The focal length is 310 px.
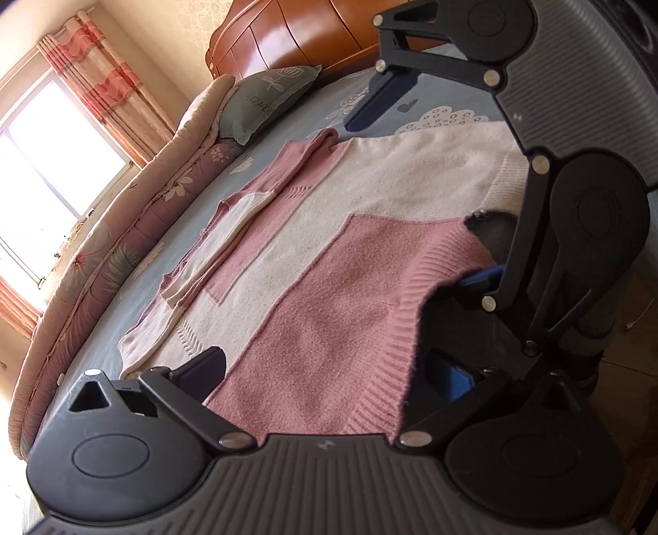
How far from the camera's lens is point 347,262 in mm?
238

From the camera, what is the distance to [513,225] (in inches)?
6.91

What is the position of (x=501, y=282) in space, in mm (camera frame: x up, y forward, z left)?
(-2, 111, -72)

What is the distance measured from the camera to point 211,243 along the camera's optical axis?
0.455 m

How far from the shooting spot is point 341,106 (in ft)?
2.086

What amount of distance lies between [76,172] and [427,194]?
2801mm

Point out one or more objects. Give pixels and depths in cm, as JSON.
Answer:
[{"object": "pillow", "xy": [267, 103], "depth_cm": 90.9}, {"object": "folded sleeve", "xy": [230, 230], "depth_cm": 43.3}, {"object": "sweater", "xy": [329, 263], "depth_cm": 25.0}, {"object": "rolled quilt", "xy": [123, 230], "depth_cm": 87.4}, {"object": "bed", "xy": [415, 103], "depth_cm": 39.2}, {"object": "headboard", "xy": [287, 37], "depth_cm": 92.0}]

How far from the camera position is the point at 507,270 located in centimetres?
10.8

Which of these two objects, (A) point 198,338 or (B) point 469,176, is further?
(A) point 198,338

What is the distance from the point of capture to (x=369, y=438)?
0.199 ft

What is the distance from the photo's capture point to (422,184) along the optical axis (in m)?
0.251

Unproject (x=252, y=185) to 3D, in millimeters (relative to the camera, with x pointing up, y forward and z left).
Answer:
(177, 560, 141)

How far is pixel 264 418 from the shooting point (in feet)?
0.617

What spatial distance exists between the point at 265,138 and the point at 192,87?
175.9 centimetres

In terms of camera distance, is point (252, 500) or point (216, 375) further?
point (216, 375)

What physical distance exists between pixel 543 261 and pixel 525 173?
4.84 inches

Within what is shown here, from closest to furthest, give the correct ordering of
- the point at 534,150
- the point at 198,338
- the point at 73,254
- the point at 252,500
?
the point at 252,500 → the point at 534,150 → the point at 198,338 → the point at 73,254

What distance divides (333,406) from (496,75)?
18.2 centimetres
